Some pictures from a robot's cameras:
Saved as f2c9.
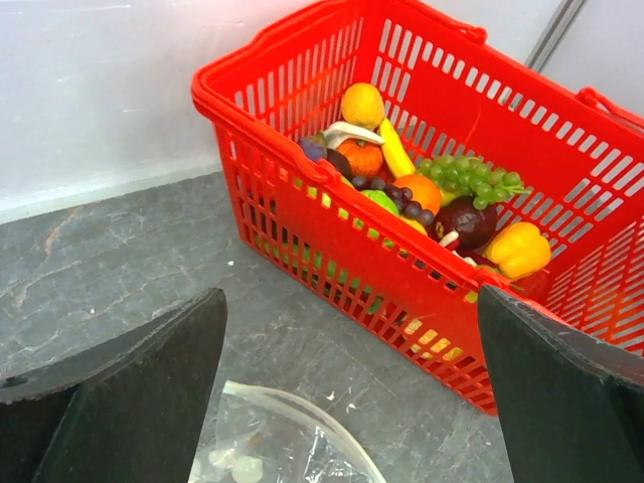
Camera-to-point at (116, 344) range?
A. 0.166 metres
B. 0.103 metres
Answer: B
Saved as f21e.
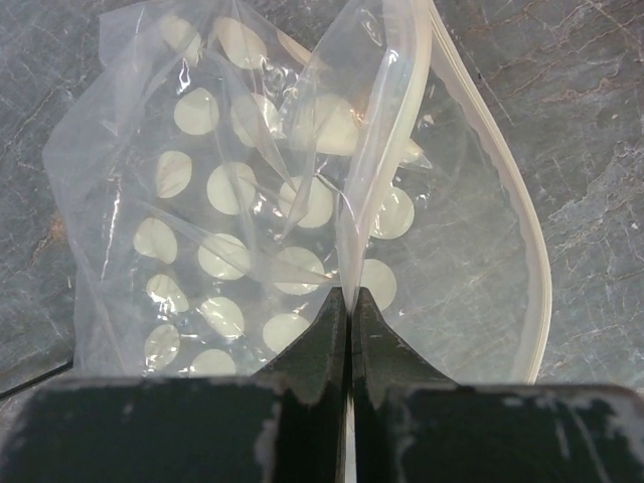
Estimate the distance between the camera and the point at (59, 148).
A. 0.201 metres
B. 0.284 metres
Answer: B
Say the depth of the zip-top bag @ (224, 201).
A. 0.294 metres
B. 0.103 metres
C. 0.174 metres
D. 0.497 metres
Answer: A
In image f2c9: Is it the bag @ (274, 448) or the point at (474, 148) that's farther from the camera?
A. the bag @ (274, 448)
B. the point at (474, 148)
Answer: B
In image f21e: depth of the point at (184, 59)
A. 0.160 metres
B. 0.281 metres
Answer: B
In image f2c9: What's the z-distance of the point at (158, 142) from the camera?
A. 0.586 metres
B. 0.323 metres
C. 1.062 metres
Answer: A
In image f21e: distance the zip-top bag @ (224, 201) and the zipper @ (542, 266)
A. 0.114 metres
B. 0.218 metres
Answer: B
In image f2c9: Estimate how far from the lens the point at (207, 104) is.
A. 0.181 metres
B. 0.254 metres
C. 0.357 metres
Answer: C
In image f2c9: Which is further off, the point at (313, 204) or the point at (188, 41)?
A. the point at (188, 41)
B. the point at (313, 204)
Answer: A
